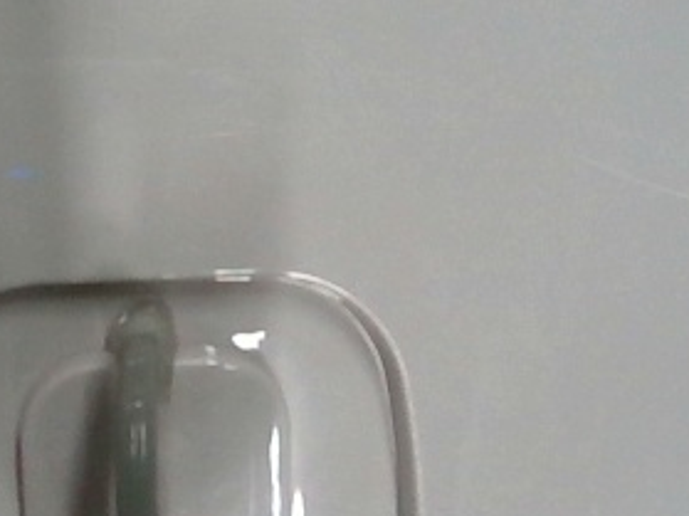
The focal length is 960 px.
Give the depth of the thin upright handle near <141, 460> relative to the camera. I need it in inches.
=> 7.0 inches
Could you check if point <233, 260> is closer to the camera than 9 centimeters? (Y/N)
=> N
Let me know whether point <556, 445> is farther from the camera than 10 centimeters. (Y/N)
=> Y
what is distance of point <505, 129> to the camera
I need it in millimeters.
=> 230 millimeters
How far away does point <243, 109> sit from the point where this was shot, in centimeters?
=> 21.1 centimeters
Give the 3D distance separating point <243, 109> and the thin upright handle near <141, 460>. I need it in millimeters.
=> 79 millimeters
